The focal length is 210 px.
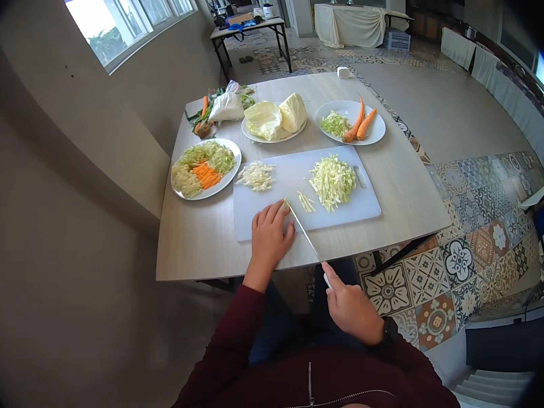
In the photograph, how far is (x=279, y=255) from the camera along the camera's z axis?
425 millimetres

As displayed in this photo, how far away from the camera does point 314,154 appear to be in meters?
0.560

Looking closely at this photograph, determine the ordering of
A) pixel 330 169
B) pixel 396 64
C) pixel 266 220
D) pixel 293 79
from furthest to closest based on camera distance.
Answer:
pixel 396 64 > pixel 293 79 > pixel 330 169 > pixel 266 220

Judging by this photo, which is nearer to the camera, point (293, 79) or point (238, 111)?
point (238, 111)

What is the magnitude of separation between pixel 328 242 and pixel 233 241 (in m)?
0.218

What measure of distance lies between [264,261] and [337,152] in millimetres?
359

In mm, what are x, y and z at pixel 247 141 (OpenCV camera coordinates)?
(-74, -200, 640)

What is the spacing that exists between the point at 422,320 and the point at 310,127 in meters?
1.183

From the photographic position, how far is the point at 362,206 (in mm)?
458

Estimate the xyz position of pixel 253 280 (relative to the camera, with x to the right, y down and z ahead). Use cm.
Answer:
(-3.5, 15.3, 40.1)

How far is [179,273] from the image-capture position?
1.518 feet

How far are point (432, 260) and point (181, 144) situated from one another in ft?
4.815

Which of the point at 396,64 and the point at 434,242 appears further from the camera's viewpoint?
the point at 396,64

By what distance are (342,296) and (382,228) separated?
0.220 metres

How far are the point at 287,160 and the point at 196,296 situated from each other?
2.404 feet

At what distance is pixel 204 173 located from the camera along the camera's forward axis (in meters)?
0.564

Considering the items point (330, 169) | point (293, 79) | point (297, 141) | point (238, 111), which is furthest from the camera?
point (293, 79)

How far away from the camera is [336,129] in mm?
564

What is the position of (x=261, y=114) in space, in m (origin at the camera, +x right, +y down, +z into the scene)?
(-0.031, -0.284, 0.623)

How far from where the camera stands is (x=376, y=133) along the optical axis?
1.853 ft

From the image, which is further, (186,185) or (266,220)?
(186,185)

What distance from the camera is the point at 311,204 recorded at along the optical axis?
48.4 centimetres

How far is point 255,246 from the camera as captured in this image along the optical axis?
1.438 ft
